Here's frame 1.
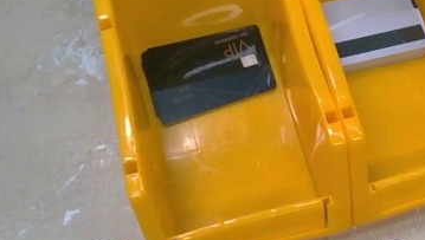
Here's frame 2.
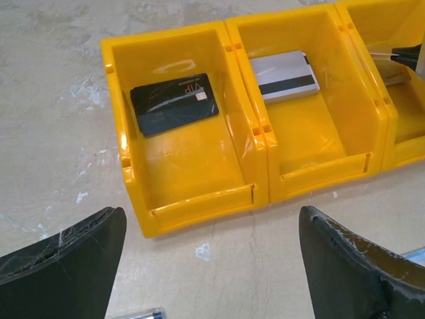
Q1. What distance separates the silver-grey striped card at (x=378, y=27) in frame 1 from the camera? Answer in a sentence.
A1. The silver-grey striped card at (x=378, y=27) in frame 1 sits about 14.4in away.

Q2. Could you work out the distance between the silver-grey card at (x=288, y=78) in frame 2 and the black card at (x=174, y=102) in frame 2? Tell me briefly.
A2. roughly 5.2in

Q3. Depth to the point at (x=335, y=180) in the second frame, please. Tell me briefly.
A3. Around 13.2in.

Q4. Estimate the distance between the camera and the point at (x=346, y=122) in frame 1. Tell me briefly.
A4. Depth: 10.8in.

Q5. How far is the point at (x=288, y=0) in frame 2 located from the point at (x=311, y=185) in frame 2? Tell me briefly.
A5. 10.4in

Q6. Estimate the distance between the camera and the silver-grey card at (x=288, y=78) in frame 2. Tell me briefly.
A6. 15.3in.

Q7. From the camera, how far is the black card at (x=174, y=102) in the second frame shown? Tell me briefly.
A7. 15.1in.

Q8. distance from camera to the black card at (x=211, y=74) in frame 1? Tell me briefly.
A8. 14.7in or so.

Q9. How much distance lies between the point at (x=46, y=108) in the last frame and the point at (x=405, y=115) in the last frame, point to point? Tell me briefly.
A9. Just about 16.2in.

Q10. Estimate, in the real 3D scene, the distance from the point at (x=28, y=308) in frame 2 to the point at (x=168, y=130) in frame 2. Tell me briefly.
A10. Best guess: 12.0in.

